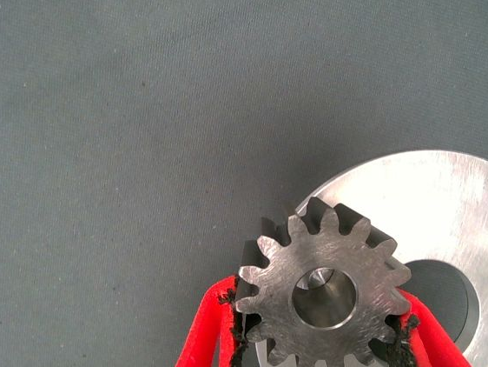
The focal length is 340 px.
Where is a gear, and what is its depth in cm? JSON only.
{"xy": [302, 268], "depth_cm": 7.7}
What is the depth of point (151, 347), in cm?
13.4
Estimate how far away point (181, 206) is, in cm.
12.8
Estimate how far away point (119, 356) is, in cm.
13.3
